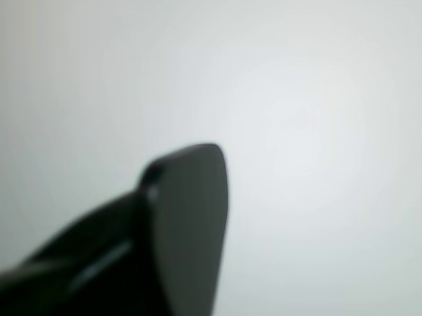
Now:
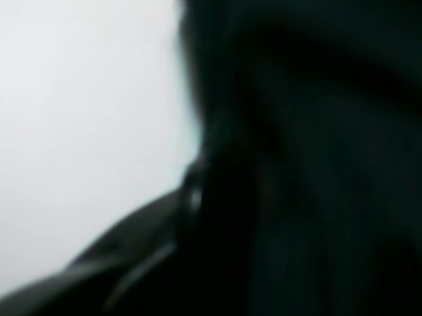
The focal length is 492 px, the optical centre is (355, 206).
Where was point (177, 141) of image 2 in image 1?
out of view
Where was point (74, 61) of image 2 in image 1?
out of view
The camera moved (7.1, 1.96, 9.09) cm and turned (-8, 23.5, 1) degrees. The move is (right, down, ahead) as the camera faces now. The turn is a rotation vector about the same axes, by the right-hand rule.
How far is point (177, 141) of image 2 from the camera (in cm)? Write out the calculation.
Same point in image 1: out of view, so can't triangulate
Estimated depth ≈ 14.7 cm
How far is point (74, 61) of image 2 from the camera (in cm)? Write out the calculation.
Same point in image 1: out of view, so can't triangulate
Estimated depth ≈ 13.7 cm
